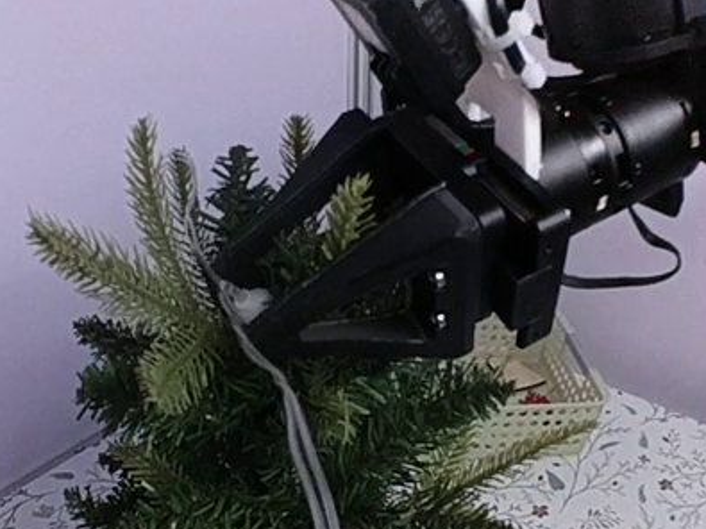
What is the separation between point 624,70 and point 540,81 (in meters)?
0.074

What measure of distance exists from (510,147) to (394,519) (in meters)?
0.176

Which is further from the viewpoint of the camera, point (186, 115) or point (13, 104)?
point (186, 115)

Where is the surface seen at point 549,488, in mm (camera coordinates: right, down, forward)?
(213, 238, 602)

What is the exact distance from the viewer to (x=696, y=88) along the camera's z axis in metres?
0.226

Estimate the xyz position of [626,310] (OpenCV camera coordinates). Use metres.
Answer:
(0.379, 0.059, 0.787)

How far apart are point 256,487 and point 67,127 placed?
18.21 inches

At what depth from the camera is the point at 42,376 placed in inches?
23.54

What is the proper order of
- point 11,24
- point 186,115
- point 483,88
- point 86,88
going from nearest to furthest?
point 483,88
point 11,24
point 86,88
point 186,115

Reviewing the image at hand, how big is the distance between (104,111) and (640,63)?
53.0 cm

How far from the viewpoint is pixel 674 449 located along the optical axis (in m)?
0.650

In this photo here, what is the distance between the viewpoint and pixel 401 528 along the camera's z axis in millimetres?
265

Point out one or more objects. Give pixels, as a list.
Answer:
- clear strand (304, 438)

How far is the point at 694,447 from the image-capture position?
651 millimetres

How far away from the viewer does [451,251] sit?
182 millimetres

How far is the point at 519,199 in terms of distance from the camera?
18.9 centimetres

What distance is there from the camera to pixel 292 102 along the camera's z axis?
2.672ft

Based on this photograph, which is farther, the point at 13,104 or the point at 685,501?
the point at 685,501
